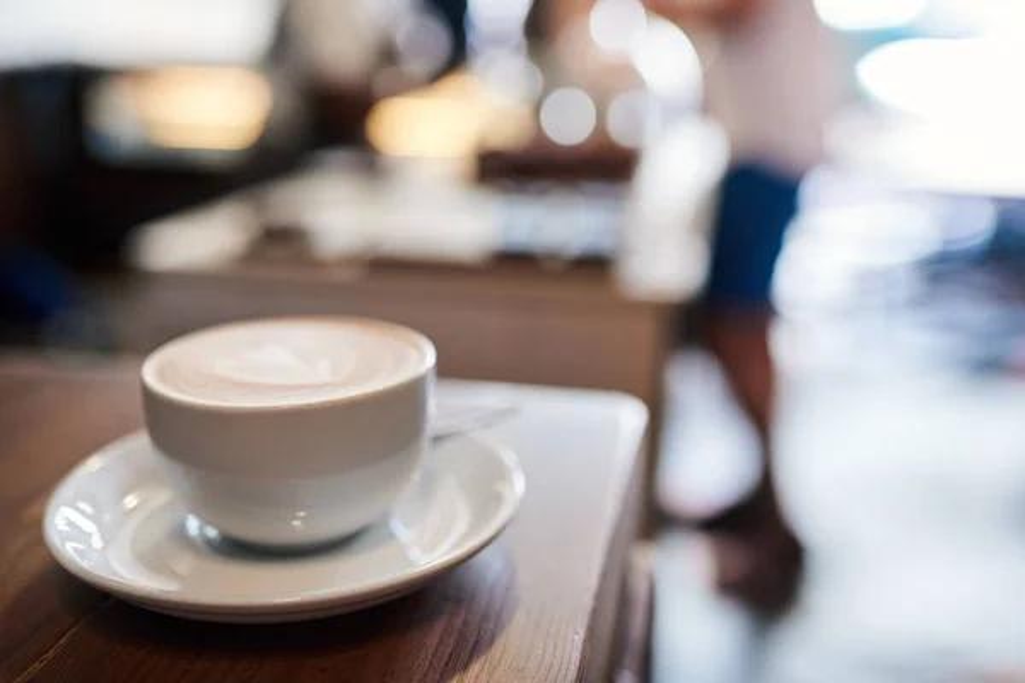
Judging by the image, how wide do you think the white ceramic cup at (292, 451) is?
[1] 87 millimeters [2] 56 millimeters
1
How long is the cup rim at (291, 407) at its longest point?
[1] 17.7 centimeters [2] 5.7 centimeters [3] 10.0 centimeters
3
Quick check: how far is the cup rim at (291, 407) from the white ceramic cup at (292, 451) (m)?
0.017 meters
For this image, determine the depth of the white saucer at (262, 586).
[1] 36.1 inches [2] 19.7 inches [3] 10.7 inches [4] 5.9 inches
2
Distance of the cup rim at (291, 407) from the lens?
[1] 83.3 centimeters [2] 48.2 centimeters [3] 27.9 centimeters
2
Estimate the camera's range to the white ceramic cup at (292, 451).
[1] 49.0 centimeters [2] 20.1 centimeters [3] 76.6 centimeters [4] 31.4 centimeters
1
